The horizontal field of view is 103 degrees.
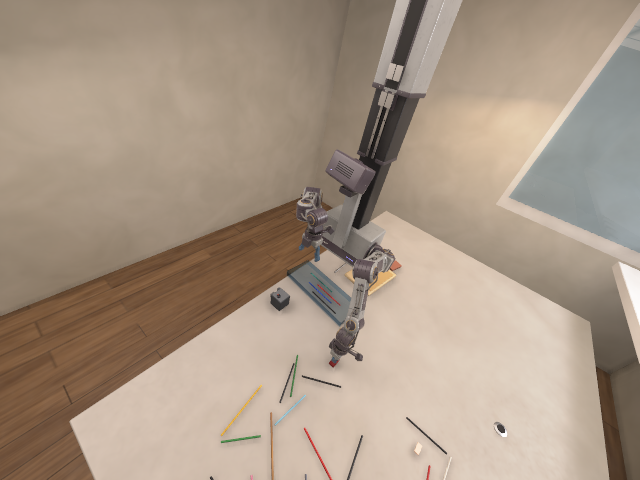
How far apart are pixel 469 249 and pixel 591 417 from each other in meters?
1.659

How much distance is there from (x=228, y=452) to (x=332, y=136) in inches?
121.45

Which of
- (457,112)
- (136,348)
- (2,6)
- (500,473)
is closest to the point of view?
(500,473)

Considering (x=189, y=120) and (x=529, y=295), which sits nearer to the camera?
(x=529, y=295)

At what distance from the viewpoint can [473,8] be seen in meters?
1.953

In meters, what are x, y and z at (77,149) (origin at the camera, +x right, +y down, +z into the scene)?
(-1.473, -0.550, 1.564)

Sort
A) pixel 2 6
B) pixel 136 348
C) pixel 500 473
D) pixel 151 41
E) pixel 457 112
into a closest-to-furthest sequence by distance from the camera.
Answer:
pixel 500 473
pixel 2 6
pixel 151 41
pixel 136 348
pixel 457 112

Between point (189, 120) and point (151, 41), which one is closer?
point (151, 41)

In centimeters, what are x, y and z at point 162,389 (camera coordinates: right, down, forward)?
(-58.1, 55.2, 95.0)

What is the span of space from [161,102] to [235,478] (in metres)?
2.113

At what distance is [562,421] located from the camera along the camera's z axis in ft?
3.753

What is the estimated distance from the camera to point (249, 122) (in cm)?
238.3

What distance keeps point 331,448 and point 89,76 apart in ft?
7.173

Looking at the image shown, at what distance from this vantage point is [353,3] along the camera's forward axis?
2.460 metres

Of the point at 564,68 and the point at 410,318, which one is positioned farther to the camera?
the point at 564,68

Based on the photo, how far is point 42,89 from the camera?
133.6 cm

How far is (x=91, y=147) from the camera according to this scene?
63.36 inches

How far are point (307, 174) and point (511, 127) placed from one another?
7.321 ft

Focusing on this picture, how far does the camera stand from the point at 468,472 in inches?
36.71

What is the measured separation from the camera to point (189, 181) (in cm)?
223.4

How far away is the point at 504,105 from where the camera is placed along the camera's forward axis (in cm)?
205.2

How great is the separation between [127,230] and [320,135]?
2.335 metres

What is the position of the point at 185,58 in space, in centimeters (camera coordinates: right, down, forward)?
(-91.0, -122.8, 174.1)
